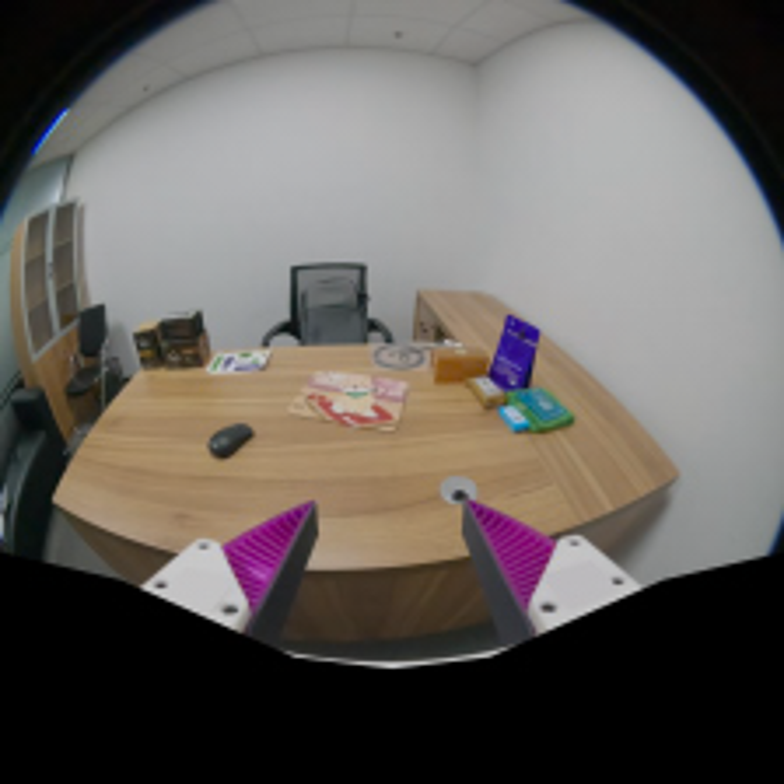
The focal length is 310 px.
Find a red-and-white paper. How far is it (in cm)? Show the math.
Location: (344, 407)
Endpoints: (304, 392), (401, 406)
Apparent size = √((401 − 304)² + (406 − 392)²) = 98 px
Actual size ≈ 24.3 cm
Depth = focal length × actual size ÷ apparent size = 310 × 24.3 ÷ 98 = 76.9 cm
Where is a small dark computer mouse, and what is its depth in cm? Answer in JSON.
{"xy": [229, 442], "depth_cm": 53.8}
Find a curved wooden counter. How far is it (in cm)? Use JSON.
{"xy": [351, 474], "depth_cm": 54.2}
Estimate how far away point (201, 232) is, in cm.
154.1
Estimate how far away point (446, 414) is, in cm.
71.2
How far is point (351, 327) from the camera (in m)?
1.48
